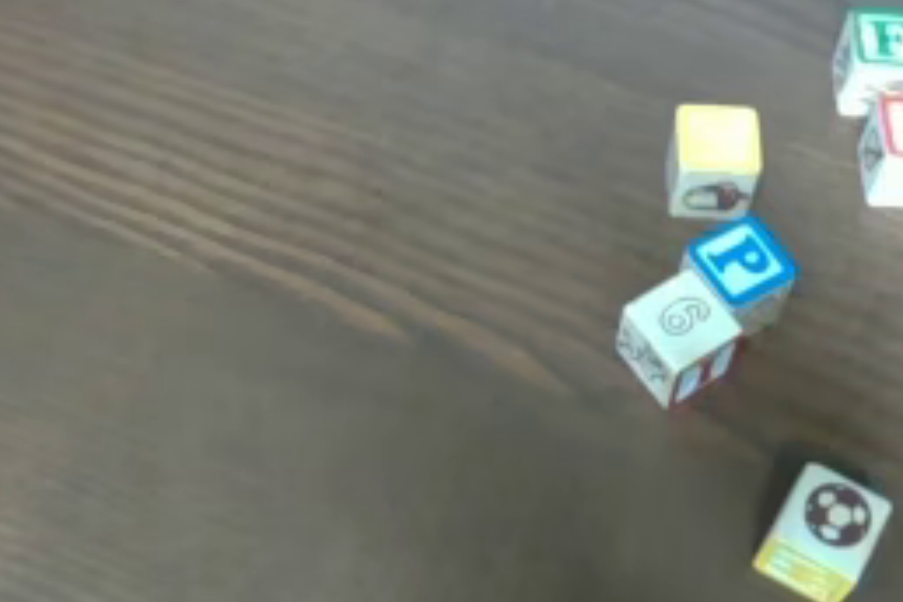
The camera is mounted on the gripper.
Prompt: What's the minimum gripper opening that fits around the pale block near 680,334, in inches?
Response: 1.5 in

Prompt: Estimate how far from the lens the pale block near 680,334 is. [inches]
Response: 15.0 in

